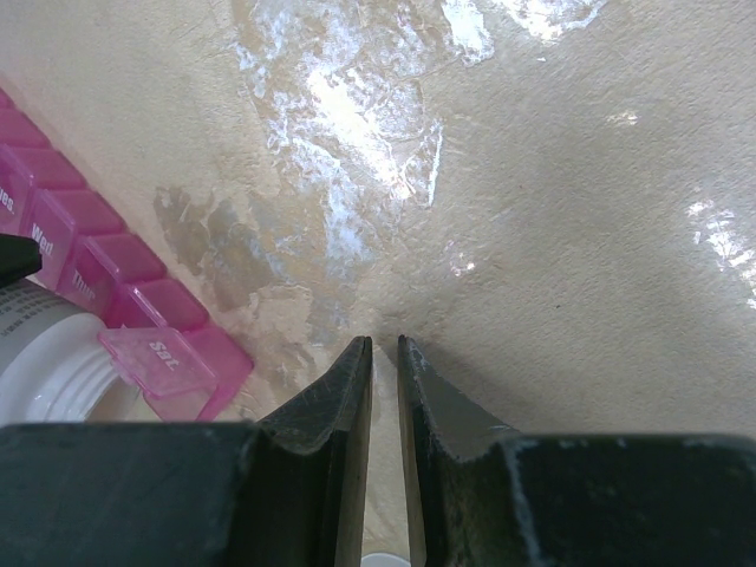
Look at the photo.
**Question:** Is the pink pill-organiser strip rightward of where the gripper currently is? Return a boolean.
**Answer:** False

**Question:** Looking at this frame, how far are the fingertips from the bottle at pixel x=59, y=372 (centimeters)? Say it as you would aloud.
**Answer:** Ten centimetres

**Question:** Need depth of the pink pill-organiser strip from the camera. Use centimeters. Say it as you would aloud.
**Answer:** Sixteen centimetres

